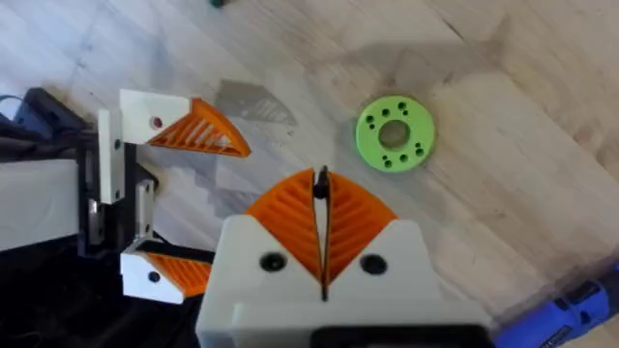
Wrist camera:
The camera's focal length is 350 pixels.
Question: From where this photo was taken, how far away is point [175, 229]?
1. 0.900 m
2. 0.281 m
3. 1.610 m
4. 0.503 m
Answer: 4

Question: Does the gap between the lens and point [224, 149] exceed 0.13 m?
1. No
2. Yes
Answer: 2

Question: Need depth of point [427, 95] from the camera.
1. 0.652 m
2. 0.405 m
Answer: 2

Question: Quick one: depth of point [508, 144]?
1. 0.412 m
2. 0.281 m
3. 0.603 m
4. 0.882 m
Answer: 1

Question: What's the camera's distance to point [17, 85]?
1. 0.465 m
2. 0.247 m
Answer: 1

Question: What is the true 3D distance from point [224, 149] to point [262, 14]?
1. 0.313 m
2. 0.201 m
Answer: 2

Question: Checking: how far is point [604, 126] from my camera right now?
1. 0.393 m
2. 1.681 m
3. 0.813 m
4. 3.476 m
Answer: 1

Question: Distance of point [262, 14] from the lens?
1. 0.201 m
2. 0.101 m
3. 0.792 m
4. 0.399 m
Answer: 4

